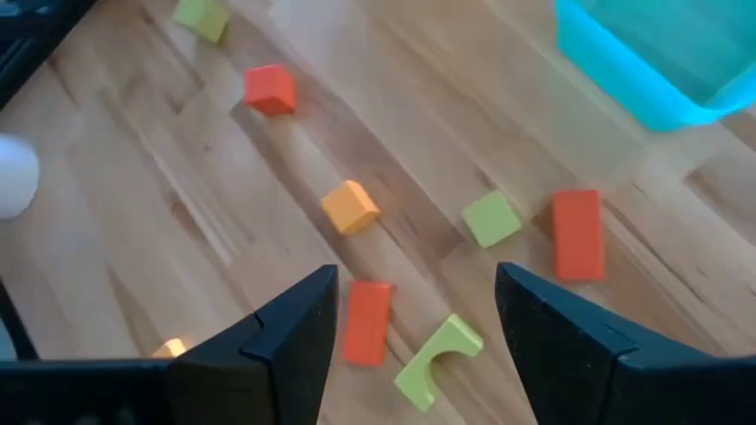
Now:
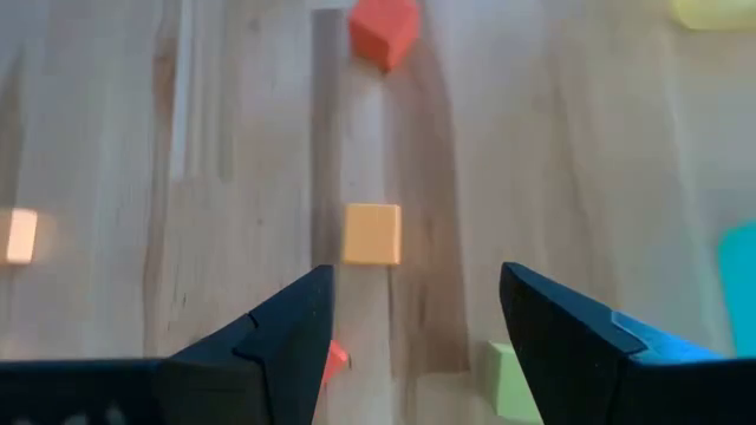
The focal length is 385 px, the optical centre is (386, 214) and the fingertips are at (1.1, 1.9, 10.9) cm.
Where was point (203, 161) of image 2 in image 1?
[236, 242]
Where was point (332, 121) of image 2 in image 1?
[284, 161]
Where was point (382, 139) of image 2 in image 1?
[318, 150]
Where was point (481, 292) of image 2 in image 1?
[439, 191]
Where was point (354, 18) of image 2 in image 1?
[250, 99]
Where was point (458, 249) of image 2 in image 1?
[408, 177]
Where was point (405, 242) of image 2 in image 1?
[374, 196]
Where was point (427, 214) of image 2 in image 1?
[375, 171]
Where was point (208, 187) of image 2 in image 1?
[249, 254]
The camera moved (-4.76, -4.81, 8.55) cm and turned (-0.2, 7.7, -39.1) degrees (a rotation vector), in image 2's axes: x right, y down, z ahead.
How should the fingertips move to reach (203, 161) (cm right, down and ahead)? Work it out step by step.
Same point in image 1: (236, 242)
Lens distortion: small
Without the rotation = (236, 242) rotated by (0.2, -7.7, 39.1) degrees = (194, 117)
Shift in y = 117 − 161 = -44 px
Pixels from centre = 117 − 214 = -97 px
Depth = (focal length × move down − pixels from centre × move ahead) / shift = (385 × (-4.81) − (-97) × 8.55) / (-44) = (-1851.85 − (-829.35)) / (-44) = -1022.5 / (-44) = 23.2 cm
Right of the camera = (x − centre x) × depth / focal length = (203 − 386) × 23.2 / 385 = -11.0 cm
Down from the camera = (y − centre y) × depth / focal length = (161 − 214) × 23.2 / 385 = -3.2 cm
Offset = (right, down, depth) − fingertips = (-11.0, -3.2, 23.2) − (1.1, 1.9, 10.9) = (-12.1, -5.1, 12.3) cm
Between the fingers? no
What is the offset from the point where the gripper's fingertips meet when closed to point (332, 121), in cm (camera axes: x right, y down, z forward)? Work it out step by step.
Same point in image 1: (284, 161)
Lens distortion: small
Without the rotation = (284, 161) rotated by (0.2, -7.7, 39.1) degrees = (290, 86)
Shift in x = 290 − 332 = -42 px
Pixels from centre = 290 − 386 = -96 px
Depth = (focal length × move right − pixels from centre × move ahead) / shift = (385 × (-4.76) − (-96) × 8.55) / (-42) = (-1832.6 − (-820.8)) / (-42) = -1011.8 / (-42) = 24.1 cm
Right of the camera = (x − centre x) × depth / focal length = (332 − 386) × 24.1 / 385 = -3.4 cm
Down from the camera = (y − centre y) × depth / focal length = (121 − 214) × 24.1 / 385 = -5.8 cm
Offset = (right, down, depth) − fingertips = (-3.4, -5.8, 24.1) − (1.1, 1.9, 10.9) = (-4.5, -7.7, 13.2) cm
Between the fingers? no
